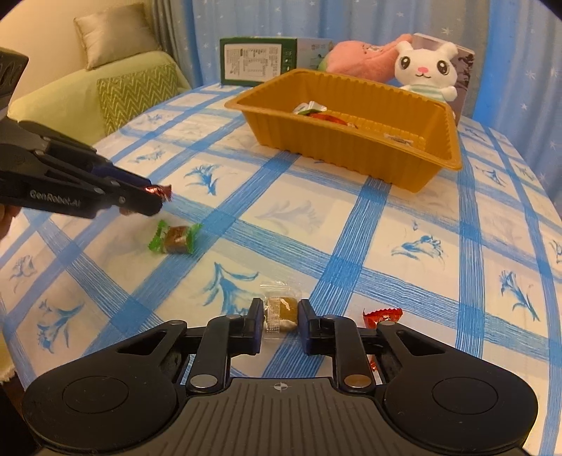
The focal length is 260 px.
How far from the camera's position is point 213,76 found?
3.768 feet

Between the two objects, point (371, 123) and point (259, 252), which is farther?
point (371, 123)

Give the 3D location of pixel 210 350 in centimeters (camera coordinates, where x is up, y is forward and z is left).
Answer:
(-3.1, 7.0, 2.0)

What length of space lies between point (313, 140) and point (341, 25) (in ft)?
2.345

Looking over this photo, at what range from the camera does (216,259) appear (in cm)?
20.6

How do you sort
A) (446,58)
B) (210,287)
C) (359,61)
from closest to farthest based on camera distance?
(210,287) < (446,58) < (359,61)

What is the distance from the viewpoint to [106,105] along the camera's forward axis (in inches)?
35.24

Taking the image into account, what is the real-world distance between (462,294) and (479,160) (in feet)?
1.008

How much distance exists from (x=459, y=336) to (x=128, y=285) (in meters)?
0.261

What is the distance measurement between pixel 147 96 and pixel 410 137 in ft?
3.758

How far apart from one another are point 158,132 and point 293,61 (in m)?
0.312

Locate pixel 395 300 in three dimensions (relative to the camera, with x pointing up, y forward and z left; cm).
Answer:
(-4.3, 18.0, -8.6)

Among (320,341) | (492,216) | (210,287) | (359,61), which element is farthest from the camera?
(359,61)

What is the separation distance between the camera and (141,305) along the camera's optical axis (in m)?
0.174

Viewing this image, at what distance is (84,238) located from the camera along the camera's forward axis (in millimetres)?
219

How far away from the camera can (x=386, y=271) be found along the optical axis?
0.197 meters

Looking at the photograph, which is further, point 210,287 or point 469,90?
point 469,90

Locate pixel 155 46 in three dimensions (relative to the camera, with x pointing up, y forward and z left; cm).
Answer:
(110.7, 104.3, 70.3)

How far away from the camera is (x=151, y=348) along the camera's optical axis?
74mm

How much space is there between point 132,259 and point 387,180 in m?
0.275

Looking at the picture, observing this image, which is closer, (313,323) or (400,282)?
(313,323)

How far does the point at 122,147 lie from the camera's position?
13.86 inches

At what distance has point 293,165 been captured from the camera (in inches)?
11.81
